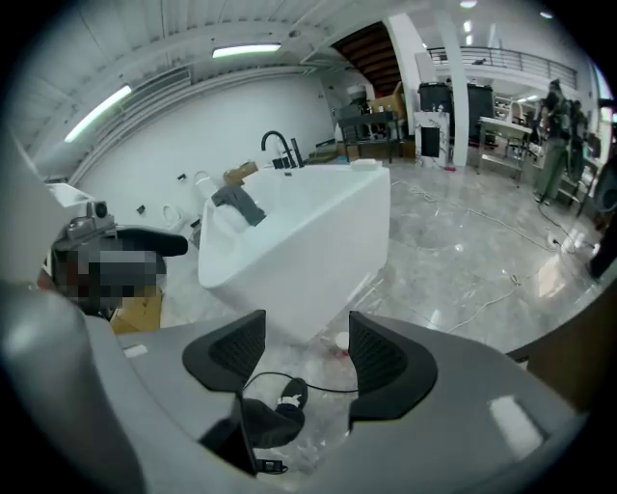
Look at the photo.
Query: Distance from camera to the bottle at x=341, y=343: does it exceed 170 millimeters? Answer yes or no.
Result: yes
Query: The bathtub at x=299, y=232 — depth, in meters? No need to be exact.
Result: It's 0.35 meters away.
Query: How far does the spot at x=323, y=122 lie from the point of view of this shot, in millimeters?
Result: 3543 millimeters, roughly.
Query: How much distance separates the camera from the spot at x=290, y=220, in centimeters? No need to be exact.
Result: Maybe 123 centimeters.
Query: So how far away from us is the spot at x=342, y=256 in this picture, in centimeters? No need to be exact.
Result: It's roughly 50 centimeters from the lens.
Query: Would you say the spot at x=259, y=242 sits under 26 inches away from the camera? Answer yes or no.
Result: no
